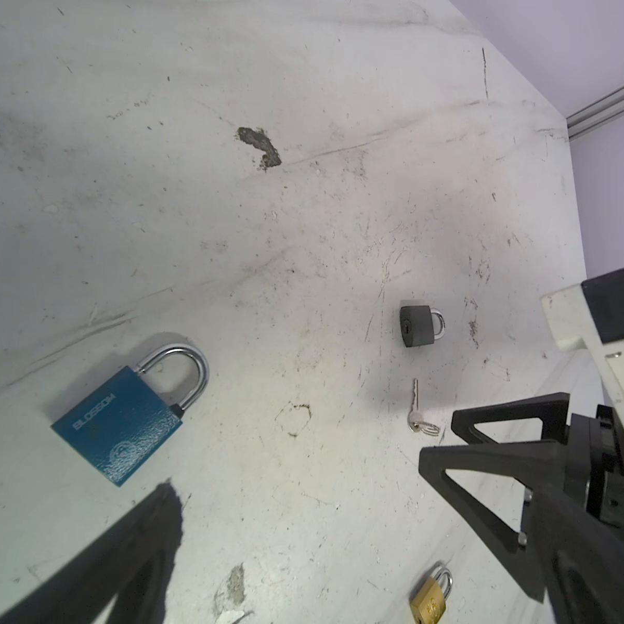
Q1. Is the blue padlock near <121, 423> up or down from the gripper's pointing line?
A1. down

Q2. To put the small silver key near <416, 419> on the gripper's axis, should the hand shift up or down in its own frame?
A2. down

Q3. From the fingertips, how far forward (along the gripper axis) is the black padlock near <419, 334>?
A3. 19.0 centimeters

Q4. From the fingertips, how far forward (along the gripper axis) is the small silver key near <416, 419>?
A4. 16.0 centimeters

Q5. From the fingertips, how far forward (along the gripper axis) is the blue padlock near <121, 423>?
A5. 5.8 centimeters

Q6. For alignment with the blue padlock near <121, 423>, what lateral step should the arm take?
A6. 10.5 centimeters to the left

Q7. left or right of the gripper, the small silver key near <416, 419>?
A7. right

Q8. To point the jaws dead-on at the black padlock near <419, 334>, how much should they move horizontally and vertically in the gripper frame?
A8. 5.2 centimeters to the right; 6.2 centimeters down

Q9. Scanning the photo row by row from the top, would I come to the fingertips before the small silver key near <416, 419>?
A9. no

